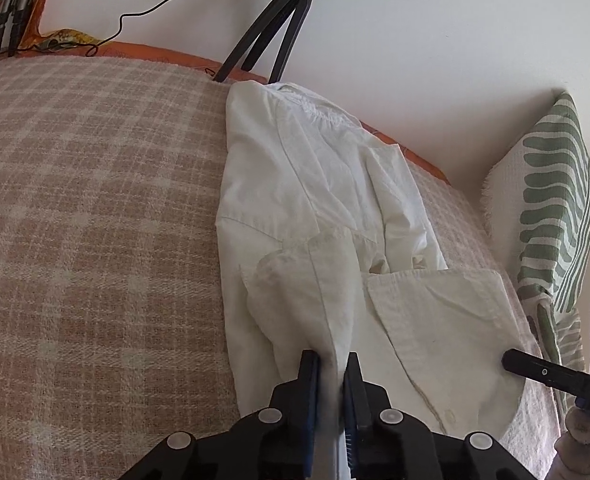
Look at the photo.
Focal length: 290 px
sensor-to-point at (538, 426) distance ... 23 centimetres.
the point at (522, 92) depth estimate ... 44 centimetres.
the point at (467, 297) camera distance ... 20 centimetres.
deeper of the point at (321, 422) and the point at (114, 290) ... The point at (114, 290).
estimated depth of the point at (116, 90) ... 23 centimetres.
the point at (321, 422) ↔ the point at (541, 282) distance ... 58 centimetres.
